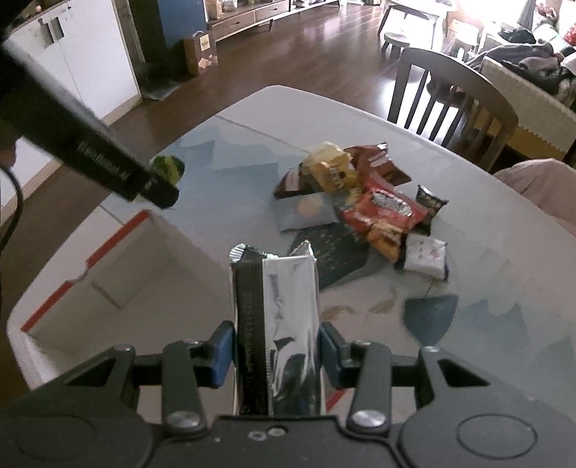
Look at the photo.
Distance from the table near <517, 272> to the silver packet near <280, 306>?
0.461 m or so.

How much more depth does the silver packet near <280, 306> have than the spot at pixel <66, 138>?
About 0.040 m further away.

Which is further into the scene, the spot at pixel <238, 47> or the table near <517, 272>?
The spot at pixel <238, 47> is deeper.

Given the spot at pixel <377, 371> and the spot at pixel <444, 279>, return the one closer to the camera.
The nearer one is the spot at pixel <377, 371>.

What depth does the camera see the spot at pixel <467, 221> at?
Roughly 0.461 m from the viewpoint.

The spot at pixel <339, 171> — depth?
It's roughly 0.455 m from the lens.

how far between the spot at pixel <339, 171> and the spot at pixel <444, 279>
It comes to 0.217 m.

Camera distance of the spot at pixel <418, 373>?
0.081 m.

